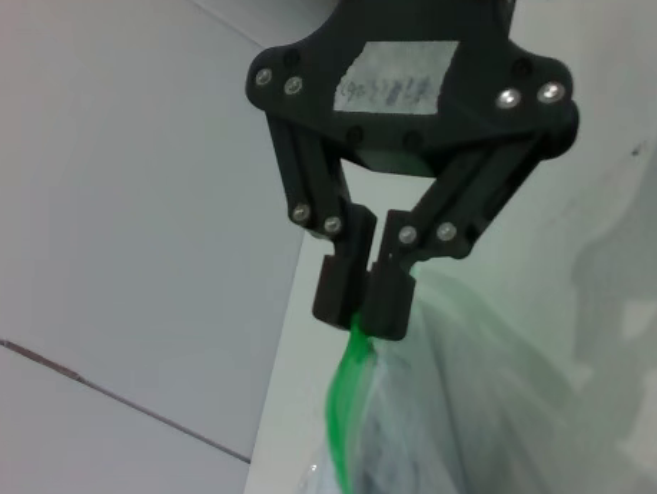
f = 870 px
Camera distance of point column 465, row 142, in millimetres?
196

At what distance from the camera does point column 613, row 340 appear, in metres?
0.30

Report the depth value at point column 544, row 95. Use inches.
8

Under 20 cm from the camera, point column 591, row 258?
no

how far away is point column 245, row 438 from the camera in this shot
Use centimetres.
54

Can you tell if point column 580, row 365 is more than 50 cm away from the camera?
no

